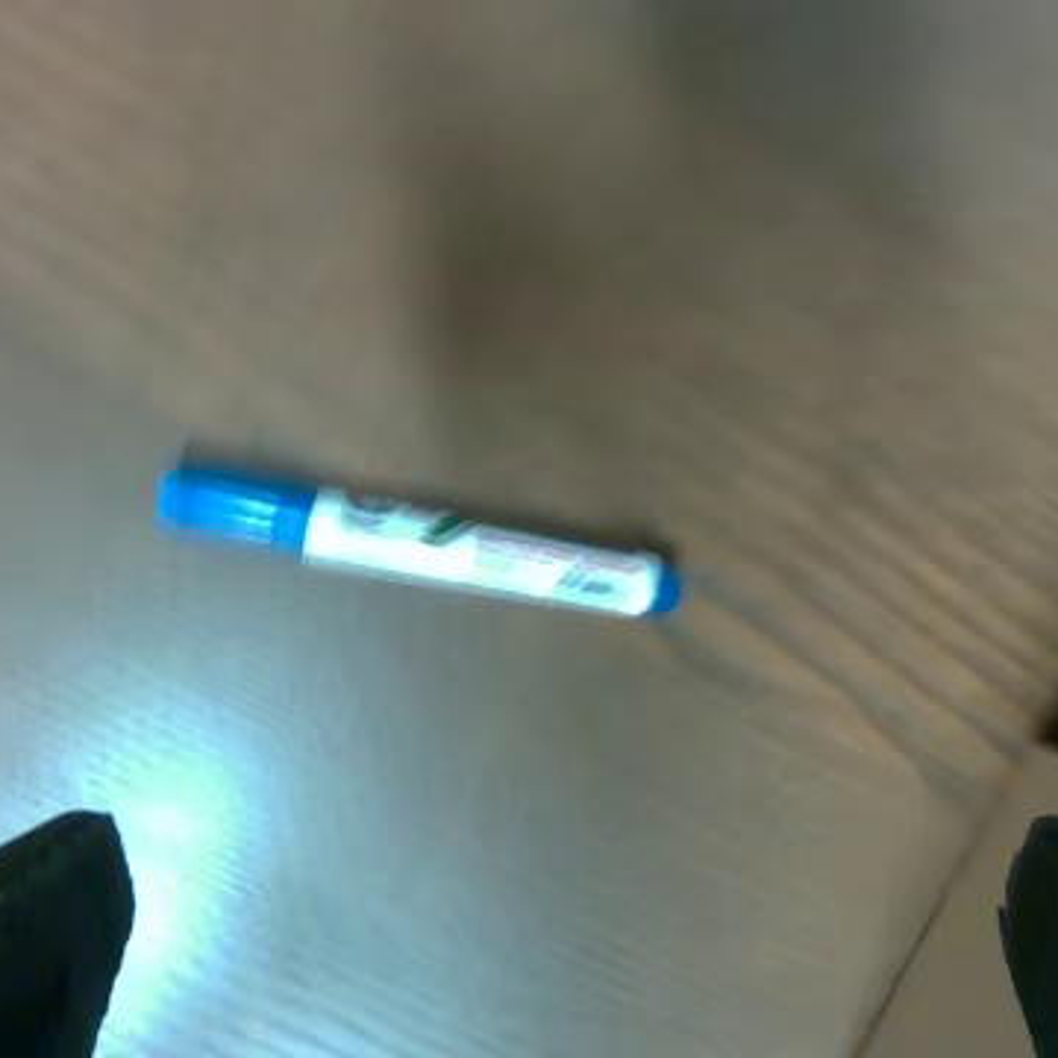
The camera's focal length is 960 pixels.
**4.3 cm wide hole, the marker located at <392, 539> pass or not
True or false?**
True

